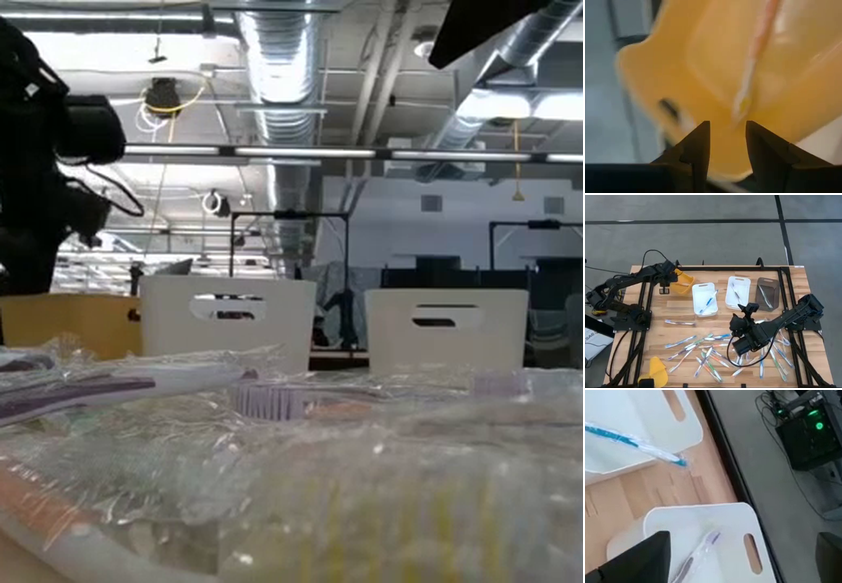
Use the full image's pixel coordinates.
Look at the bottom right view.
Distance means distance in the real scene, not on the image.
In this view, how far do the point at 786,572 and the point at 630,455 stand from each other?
2117 mm

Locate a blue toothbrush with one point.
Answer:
(616, 436)

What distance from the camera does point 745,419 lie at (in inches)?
105.79

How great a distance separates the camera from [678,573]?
39.1 centimetres

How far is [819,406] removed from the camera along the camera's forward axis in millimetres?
2883

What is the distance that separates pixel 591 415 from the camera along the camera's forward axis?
0.377 m

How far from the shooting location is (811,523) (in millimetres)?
2914

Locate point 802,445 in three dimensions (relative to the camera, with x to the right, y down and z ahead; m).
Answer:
(0.858, -0.400, 2.969)

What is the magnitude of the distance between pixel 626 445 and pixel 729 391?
7.862 feet

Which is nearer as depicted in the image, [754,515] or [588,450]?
[588,450]

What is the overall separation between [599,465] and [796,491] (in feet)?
8.914

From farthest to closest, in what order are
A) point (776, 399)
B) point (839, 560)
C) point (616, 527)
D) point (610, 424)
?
point (776, 399) > point (610, 424) > point (616, 527) > point (839, 560)

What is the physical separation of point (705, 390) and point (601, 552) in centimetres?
36.6

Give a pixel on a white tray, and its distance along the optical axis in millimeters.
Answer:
(592,406), 383 millimeters

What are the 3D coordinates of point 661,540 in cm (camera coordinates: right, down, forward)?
(-1.6, 1.7, 9.7)

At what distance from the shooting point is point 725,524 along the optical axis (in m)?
0.443

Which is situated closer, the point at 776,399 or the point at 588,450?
the point at 588,450

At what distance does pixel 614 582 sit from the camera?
6.8 centimetres

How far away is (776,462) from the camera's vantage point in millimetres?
2832
